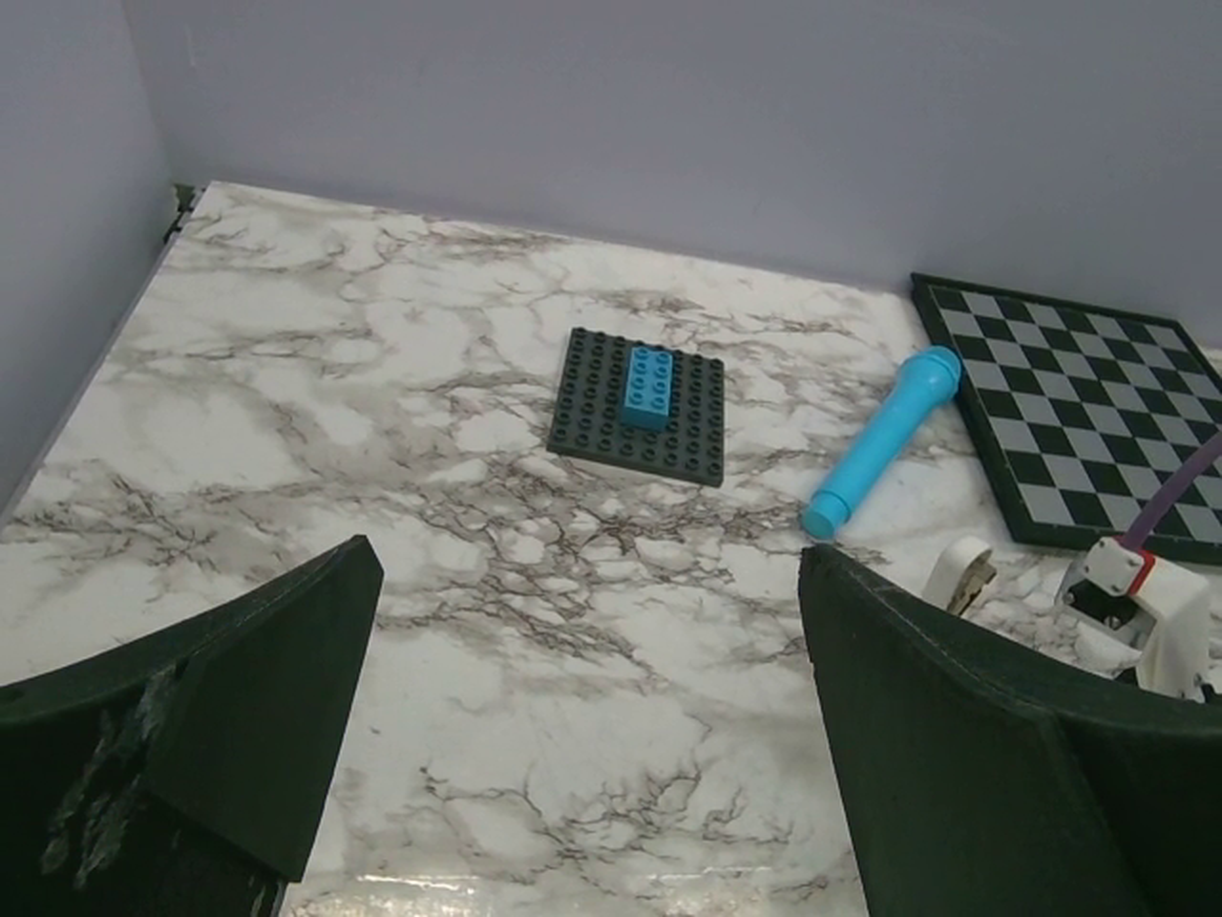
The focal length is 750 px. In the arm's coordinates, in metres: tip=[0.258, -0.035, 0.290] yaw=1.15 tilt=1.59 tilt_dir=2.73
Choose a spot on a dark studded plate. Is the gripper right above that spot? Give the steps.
Dark studded plate: at (587, 430)
Spot straight below the gripper: (481, 881)
Gap right in the picture ~ 0.041 m
Gap up in the picture ~ 0.289 m
Picture right, in the arm's axes = (cos(yaw), sin(yaw)) = (cos(1.15), sin(1.15)) = (0.408, 0.913)
Picture up, in the arm's axes = (-sin(yaw), cos(yaw)) = (-0.913, 0.408)
Move = gap right * picture right + gap up * picture up = 0.041 * (0.408, 0.913) + 0.289 * (-0.913, 0.408) = (-0.247, 0.155) m
Target = tip + move = (0.258, -0.035) + (-0.247, 0.155) = (0.011, 0.120) m
Distance to move = sqrt((-0.247)**2 + 0.155**2) = 0.292 m
Lined up (within 0.02 m)? 0.292 >= 0.02, so no
